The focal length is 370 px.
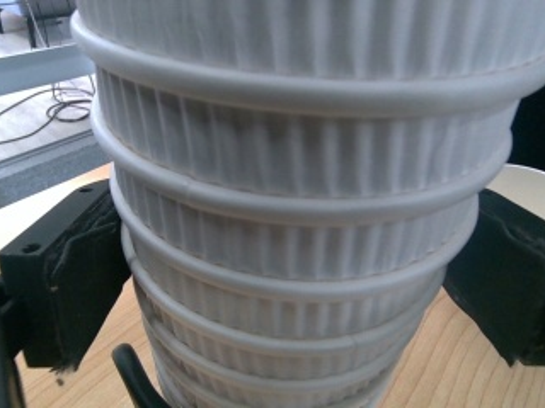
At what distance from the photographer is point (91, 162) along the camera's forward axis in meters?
1.538

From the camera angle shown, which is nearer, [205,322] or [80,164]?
[205,322]

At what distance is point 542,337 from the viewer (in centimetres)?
6.8

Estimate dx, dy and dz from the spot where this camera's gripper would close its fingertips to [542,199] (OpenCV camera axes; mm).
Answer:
(199, -5, 174)

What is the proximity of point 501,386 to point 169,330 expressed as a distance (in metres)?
0.261

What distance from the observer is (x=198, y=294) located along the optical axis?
58 mm

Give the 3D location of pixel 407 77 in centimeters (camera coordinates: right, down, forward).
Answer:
(1.4, -1.3, 3.8)

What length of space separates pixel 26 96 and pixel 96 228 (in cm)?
239.7

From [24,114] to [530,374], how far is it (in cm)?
219.9

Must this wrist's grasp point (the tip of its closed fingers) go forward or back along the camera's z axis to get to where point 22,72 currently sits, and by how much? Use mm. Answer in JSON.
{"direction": "forward", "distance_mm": 1368}

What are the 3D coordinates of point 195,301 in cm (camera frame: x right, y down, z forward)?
(-1.3, 1.6, 6.0)

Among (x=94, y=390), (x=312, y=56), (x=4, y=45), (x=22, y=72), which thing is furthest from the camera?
(x=4, y=45)

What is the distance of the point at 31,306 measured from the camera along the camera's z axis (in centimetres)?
6.5

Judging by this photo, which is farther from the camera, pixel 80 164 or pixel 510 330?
pixel 80 164

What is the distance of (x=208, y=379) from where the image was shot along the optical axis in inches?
2.86

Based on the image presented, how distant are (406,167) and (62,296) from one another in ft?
0.207

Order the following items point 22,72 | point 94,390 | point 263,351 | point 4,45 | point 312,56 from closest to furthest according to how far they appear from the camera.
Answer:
point 312,56 < point 263,351 < point 94,390 < point 22,72 < point 4,45

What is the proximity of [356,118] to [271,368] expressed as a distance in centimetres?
4.6

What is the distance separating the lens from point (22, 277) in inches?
2.45

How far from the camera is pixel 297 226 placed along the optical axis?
4.7 centimetres

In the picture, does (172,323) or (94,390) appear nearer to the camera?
(172,323)

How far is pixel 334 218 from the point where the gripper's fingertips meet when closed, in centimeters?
6.7

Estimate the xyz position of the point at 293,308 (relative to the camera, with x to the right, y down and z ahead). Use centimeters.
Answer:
(0.3, 1.5, 5.4)

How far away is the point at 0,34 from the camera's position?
228.0 centimetres

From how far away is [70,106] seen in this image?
1921 millimetres

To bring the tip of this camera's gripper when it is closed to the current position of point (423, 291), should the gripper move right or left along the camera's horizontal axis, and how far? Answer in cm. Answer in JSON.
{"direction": "right", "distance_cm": 2.1}

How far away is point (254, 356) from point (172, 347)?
0.018m
